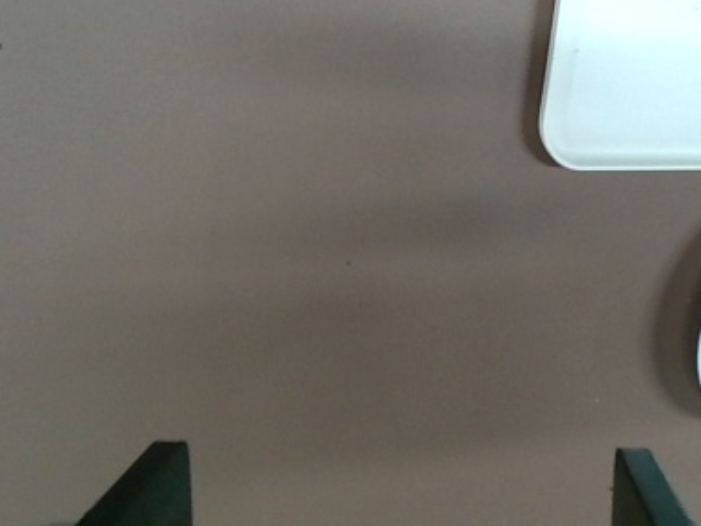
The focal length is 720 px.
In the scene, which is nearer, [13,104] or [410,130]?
[13,104]

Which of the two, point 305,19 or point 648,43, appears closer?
point 305,19

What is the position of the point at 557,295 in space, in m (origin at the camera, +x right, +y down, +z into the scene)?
(0.147, 0.023, 0.499)

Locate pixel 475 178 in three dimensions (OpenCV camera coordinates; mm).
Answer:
(80, -54, 448)

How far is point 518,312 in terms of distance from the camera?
497 mm

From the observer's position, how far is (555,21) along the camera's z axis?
41.4 cm

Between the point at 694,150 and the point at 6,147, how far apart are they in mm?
424

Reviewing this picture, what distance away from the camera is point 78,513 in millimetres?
475

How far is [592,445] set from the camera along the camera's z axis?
565mm

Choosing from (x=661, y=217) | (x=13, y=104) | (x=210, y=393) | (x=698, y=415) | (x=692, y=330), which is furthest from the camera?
(x=698, y=415)

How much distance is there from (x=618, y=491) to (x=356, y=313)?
32.3 cm

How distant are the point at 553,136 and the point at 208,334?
0.246 m

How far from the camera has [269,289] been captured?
0.446 metres

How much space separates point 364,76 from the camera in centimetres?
40.7

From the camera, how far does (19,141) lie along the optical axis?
15.04 inches

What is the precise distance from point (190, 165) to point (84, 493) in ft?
0.711

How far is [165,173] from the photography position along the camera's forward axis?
40.4 cm

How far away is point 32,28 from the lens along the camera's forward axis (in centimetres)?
36.2

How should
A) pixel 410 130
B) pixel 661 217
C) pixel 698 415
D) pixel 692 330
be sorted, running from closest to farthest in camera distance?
pixel 410 130 → pixel 661 217 → pixel 692 330 → pixel 698 415

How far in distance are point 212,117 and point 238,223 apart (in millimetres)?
63

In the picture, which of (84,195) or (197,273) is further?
(197,273)

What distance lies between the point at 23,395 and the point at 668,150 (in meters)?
0.430

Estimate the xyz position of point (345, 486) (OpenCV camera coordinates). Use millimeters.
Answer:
(-1, 156, 518)
